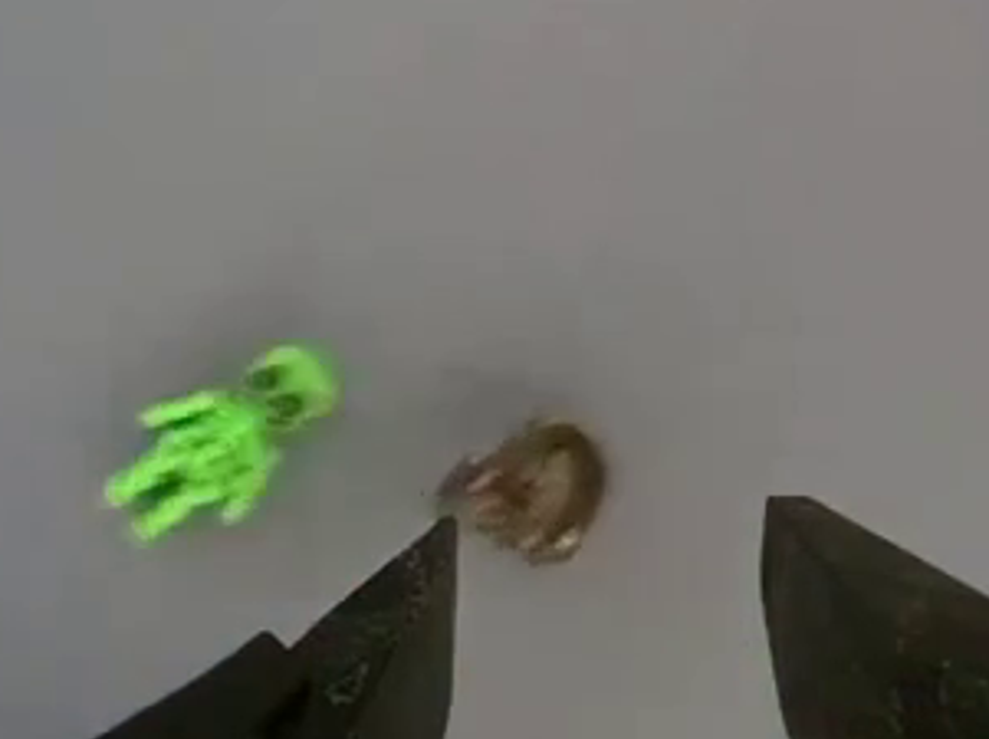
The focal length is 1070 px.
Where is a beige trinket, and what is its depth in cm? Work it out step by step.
Pixel: (530, 484)
Opposite edges: (496, 540), (562, 423)
Span in pixels = √((562 - 496)² + (540 - 423)²) = 134 px
Physical span ≈ 1.9 cm
Depth = focal length × physical span / span in pixels = 1070 × 1.9 / 134 = 15.2 cm
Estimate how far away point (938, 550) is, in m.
0.176
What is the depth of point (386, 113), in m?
0.153
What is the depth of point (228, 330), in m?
0.153
